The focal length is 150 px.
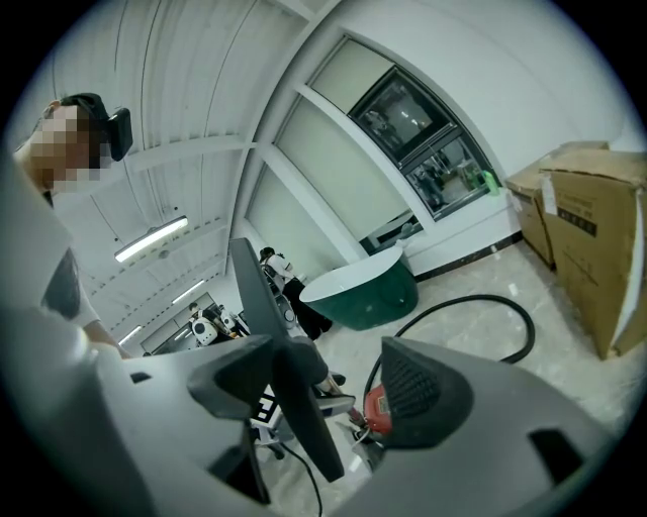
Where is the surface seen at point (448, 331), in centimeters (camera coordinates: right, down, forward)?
(80.6, 46.4, 78.2)

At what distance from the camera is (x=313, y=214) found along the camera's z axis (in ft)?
6.03

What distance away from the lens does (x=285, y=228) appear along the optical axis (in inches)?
95.69

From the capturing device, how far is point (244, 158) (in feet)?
5.78

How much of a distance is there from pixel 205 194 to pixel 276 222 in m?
1.29

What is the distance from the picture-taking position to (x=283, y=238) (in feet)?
8.45

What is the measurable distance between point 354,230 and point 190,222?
283.3cm

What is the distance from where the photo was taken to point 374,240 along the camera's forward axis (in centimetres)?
212.0

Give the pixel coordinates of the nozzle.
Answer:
(274,344)

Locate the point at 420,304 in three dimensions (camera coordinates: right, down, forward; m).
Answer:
(0.849, 0.390, 1.205)

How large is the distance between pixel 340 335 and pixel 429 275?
1.18m

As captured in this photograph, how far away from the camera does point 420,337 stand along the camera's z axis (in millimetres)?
920

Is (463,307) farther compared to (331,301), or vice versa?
(331,301)

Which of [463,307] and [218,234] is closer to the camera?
[463,307]

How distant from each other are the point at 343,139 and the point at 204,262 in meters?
4.58

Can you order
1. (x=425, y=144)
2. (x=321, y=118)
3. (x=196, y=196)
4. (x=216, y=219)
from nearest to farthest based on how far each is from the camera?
(x=425, y=144)
(x=321, y=118)
(x=196, y=196)
(x=216, y=219)

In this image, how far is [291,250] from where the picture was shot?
8.548 ft

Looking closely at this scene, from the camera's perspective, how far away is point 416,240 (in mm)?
1336
